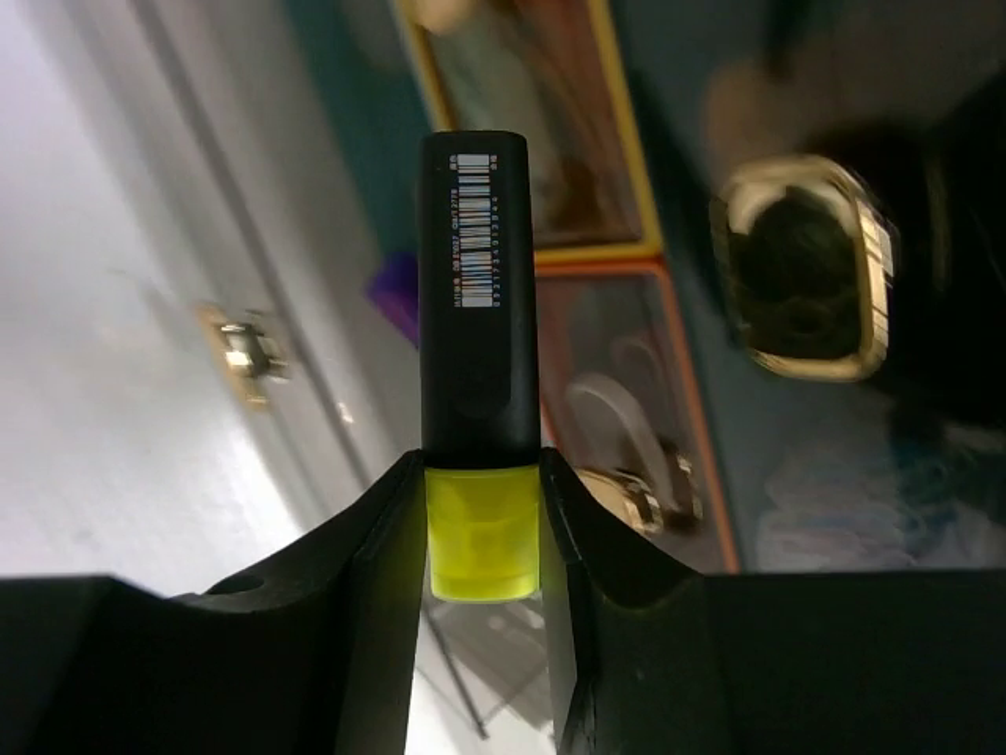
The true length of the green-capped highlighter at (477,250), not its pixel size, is 99 mm.
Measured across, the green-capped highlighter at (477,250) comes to 24 mm.
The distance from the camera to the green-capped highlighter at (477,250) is 132 mm.
